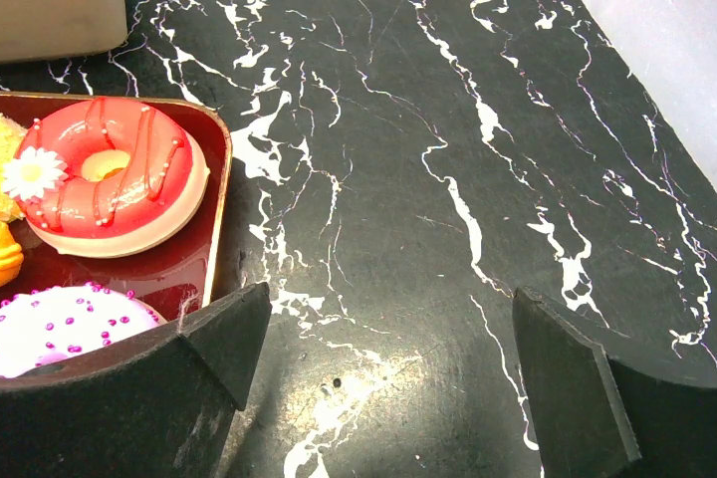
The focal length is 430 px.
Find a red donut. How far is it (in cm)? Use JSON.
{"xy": [106, 209], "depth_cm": 15.6}
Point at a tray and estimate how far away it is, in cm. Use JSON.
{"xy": [167, 273], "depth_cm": 17.8}
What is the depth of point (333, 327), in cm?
18.1
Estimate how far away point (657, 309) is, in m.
0.204
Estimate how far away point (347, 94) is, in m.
0.237
